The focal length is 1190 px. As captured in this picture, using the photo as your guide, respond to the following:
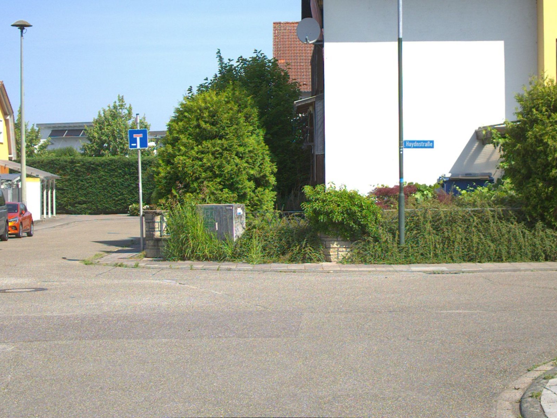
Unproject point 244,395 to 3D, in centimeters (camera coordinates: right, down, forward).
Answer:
(-24, 134, 864)

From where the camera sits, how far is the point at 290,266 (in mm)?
21386

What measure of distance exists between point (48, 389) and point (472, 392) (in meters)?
3.15

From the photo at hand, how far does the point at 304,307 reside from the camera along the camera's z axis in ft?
46.9

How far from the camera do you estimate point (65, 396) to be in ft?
28.2

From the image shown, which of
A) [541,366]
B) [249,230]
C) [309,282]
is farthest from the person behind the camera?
[249,230]

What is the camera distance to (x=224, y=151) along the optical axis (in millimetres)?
29088

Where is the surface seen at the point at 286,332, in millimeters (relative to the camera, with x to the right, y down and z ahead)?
(81, 1224, 11943)

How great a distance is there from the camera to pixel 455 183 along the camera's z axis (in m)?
28.3

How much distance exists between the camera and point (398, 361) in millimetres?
10125

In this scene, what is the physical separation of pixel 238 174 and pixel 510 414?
68.9 feet

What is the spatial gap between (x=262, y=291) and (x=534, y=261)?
22.2 feet

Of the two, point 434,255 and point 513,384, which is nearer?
point 513,384

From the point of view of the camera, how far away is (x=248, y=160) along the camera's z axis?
2893cm

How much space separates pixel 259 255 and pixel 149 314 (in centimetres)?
890

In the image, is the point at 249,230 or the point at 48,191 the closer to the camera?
the point at 249,230

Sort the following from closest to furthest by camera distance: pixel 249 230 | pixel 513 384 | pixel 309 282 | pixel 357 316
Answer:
1. pixel 513 384
2. pixel 357 316
3. pixel 309 282
4. pixel 249 230

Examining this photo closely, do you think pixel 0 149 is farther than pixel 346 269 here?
Yes

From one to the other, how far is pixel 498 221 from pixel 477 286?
5.09 meters

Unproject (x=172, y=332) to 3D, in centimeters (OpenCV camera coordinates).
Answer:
(-106, 123, 1195)

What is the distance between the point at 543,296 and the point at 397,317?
3.12m

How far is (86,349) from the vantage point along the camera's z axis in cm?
1094

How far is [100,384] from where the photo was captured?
910cm
